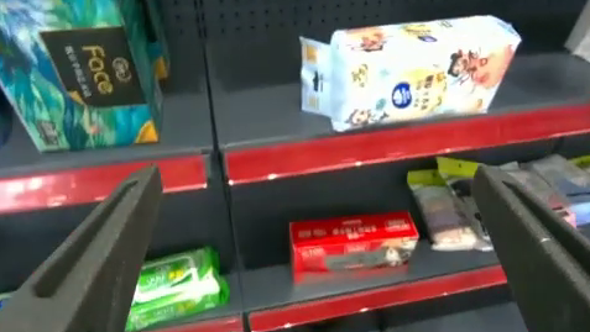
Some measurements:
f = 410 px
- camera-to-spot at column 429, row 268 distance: 28.6 inches
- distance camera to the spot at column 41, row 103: 15.1 inches
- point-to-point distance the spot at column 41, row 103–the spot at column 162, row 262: 13.9 inches
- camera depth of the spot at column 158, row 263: 25.7 inches
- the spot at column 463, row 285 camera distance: 29.7 inches
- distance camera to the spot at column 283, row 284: 27.3 inches
